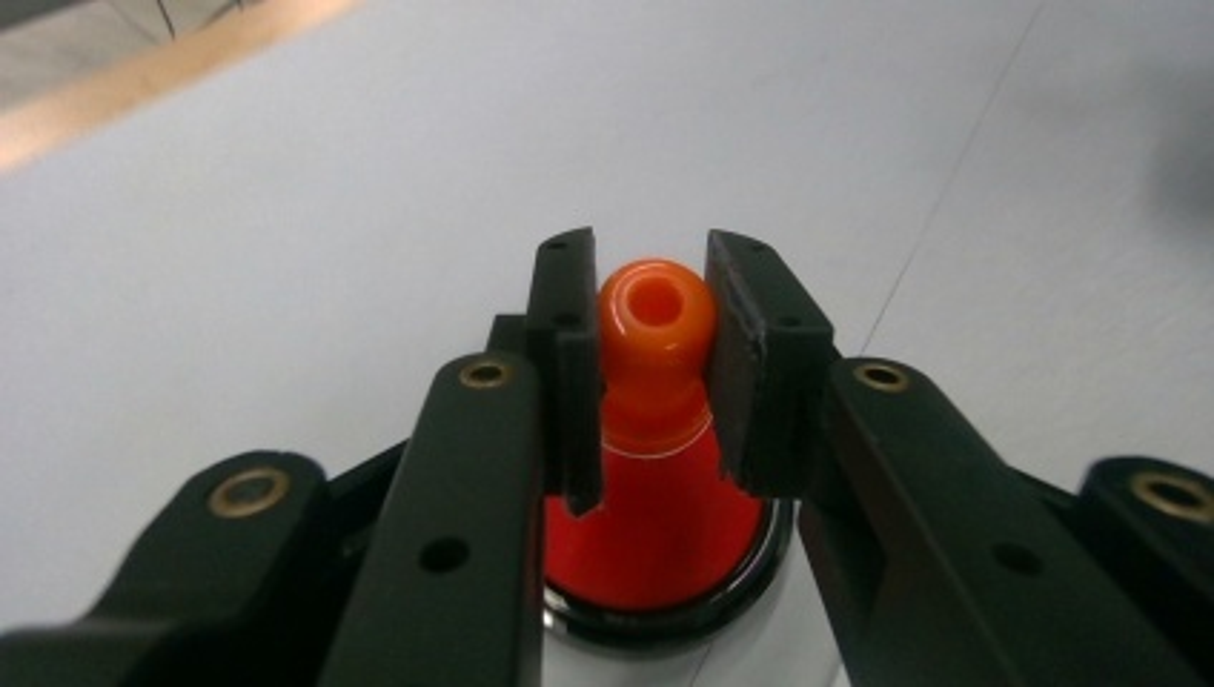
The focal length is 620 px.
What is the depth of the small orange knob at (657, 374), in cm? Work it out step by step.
Actual size ≈ 3.4 cm
Opposite edges: (657, 261), (657, 456)
Apparent size = 456 - 261 = 195 px
Distance from the camera = focal length · actual size / apparent size = 620 · 3.4 / 195 = 10.8 cm
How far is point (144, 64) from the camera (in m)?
0.32
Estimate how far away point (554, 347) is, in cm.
8.0
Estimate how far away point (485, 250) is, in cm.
19.8
